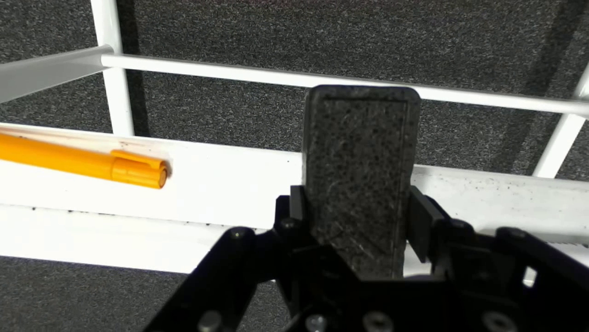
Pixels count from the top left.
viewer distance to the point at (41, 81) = 0.60 m.
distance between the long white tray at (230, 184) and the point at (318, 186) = 0.08 m.
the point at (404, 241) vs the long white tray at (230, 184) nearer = The point at (404, 241).
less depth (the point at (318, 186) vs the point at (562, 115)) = The point at (318, 186).
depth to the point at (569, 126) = 0.88 m.
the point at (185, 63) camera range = 0.78 m.
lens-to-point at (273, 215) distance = 0.22 m.
